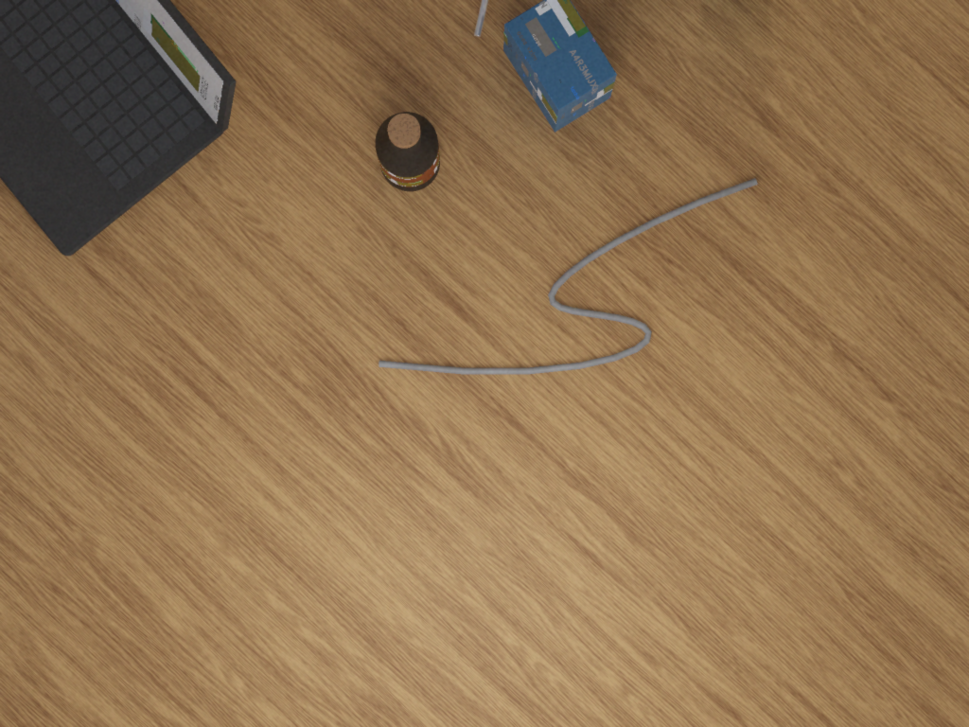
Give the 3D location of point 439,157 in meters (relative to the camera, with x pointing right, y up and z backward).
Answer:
(-0.044, 0.201, -2.956)

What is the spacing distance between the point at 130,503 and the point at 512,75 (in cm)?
56.9

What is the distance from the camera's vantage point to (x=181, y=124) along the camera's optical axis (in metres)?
3.00

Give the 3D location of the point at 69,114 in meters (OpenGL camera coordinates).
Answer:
(-0.411, 0.247, -2.997)

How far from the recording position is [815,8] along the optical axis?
3016mm

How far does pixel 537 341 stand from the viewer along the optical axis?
117.97 inches

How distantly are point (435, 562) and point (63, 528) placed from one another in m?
0.37

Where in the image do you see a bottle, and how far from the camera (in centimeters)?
(408, 150), 281.3 centimeters

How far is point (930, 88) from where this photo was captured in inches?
118.56

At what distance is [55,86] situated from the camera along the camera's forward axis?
3.00 m

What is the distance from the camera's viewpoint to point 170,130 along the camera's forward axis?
9.830 ft

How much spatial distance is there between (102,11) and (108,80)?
70 mm

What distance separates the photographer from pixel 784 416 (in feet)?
9.82

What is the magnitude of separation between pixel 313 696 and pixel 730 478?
463 mm

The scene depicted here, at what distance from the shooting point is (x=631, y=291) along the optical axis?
299.9 centimetres
